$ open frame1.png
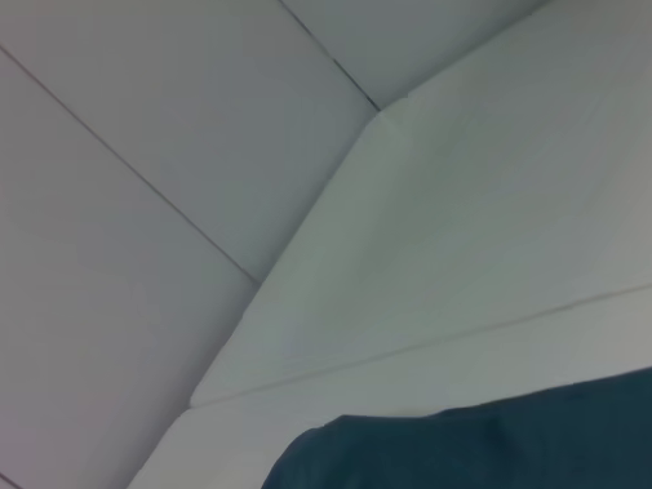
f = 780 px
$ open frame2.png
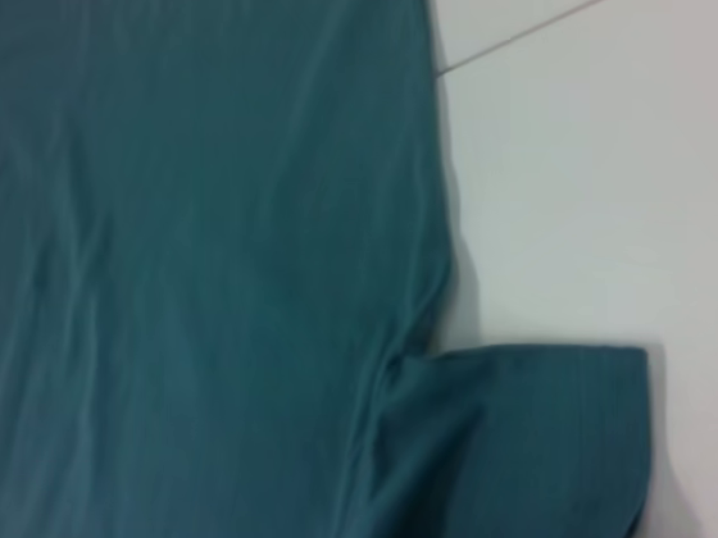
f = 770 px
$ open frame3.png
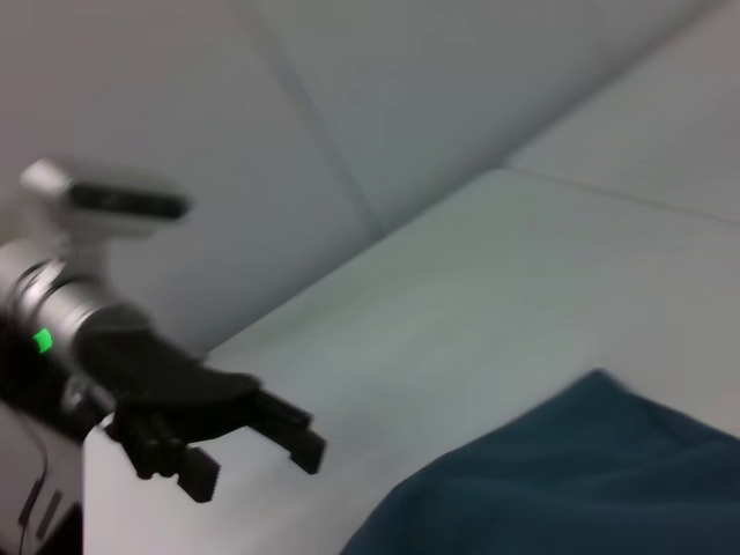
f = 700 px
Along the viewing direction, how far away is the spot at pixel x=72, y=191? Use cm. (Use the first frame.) around 97.5 cm
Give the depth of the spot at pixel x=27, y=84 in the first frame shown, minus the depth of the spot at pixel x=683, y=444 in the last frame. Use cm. 56.2 cm
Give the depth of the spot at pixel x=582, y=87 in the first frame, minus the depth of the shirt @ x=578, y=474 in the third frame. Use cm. 31.9 cm
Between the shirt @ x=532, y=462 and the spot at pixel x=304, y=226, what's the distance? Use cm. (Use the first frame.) around 73.7 cm
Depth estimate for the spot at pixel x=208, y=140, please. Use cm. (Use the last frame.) around 81.1 cm
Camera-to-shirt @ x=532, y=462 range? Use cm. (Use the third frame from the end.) around 42.6 cm
